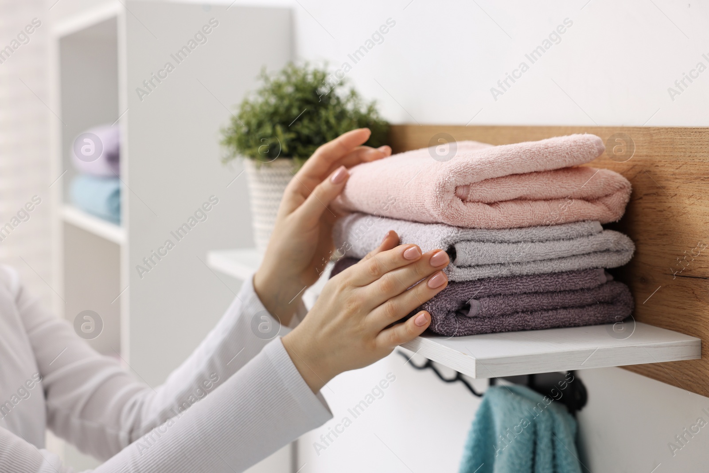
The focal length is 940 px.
Q1. Please report the distance between the lens and the dark purple towel at <524, 302>. Use a full sentence.
A1. The dark purple towel at <524, 302> appears at a camera distance of 89.6 cm.

Q2. Does the white patterned plant pot at <266, 194> appear closer to the camera than the folded towel at <494, 245> in this picture? Reply YES or NO.
A2. NO

Q3. The light blue folded towel at <98, 196> and point <698, 382>: which one is nearer to the camera? Use a full sentence.
A3. From the camera's viewpoint, the closer of the light blue folded towel at <98, 196> and point <698, 382> is point <698, 382>.

Q4. How far back from the lens is the white wall-mounted shelf at <519, 344>? Use a full sentence.
A4. In camera coordinates, the white wall-mounted shelf at <519, 344> has a depth of 84.8 cm.

Q5. How far is point <674, 244> from where the picture was taken? Use a full sentence.
A5. Seen from the camera, point <674, 244> lies at a depth of 89.7 cm.

Q6. Estimate how far from the lens the pink towel at <492, 185> is. Use a full sentence.
A6. The pink towel at <492, 185> is at a depth of 88.2 cm.

